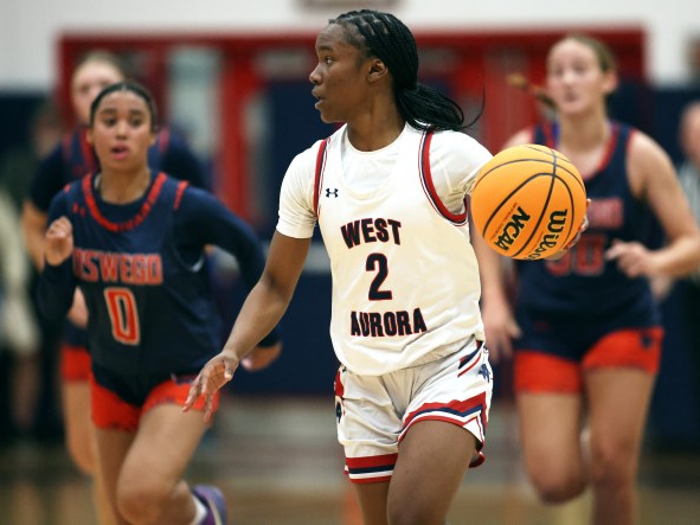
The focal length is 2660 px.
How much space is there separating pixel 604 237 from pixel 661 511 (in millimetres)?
4418

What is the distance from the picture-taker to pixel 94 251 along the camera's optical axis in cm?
1049

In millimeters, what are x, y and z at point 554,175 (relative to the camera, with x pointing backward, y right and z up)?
(-8748, 675, 285)

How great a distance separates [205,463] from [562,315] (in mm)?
8311

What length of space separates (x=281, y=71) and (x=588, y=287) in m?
11.4

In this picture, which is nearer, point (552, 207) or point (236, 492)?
point (552, 207)

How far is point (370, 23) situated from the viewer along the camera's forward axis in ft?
28.8

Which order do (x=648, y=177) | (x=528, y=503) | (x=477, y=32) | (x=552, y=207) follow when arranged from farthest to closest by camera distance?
(x=477, y=32) > (x=528, y=503) > (x=648, y=177) > (x=552, y=207)

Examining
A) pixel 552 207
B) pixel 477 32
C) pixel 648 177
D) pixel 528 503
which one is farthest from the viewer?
pixel 477 32

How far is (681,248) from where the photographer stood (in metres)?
11.4

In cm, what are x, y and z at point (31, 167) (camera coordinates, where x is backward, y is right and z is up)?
(-2096, -251, 75)

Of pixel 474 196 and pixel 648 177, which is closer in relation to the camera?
pixel 474 196

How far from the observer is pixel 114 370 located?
34.8 ft

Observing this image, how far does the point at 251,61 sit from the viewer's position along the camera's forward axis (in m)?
22.8

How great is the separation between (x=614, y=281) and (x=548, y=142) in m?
0.82

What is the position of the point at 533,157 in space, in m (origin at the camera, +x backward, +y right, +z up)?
(-8.83, 0.61, 0.35)

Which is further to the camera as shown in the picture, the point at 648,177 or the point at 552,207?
the point at 648,177

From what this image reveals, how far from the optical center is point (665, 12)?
850 inches

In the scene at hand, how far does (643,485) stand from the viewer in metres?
17.5

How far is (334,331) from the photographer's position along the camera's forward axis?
9.04 meters

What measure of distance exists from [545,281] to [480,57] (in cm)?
1080

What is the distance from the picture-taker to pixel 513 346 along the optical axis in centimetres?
1225

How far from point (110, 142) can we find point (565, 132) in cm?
245
